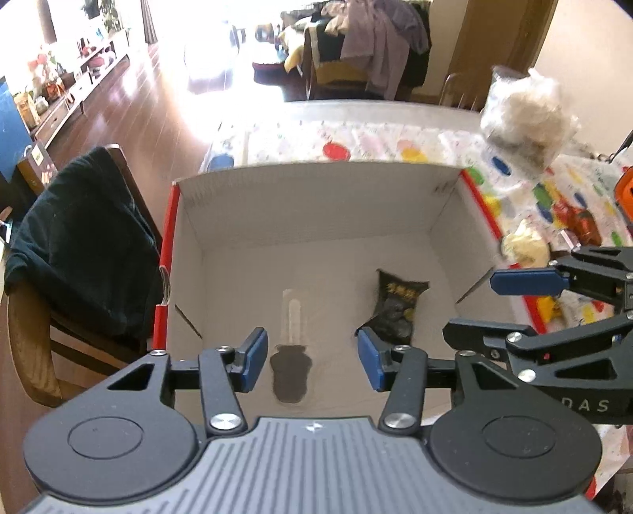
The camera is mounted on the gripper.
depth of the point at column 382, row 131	46.8 cm
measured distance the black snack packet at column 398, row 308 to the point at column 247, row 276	15.3 cm
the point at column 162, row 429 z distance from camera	5.2 cm
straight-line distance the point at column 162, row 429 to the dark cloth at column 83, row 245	44.4 cm
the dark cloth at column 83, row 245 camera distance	35.5 cm
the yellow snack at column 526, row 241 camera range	31.3 cm
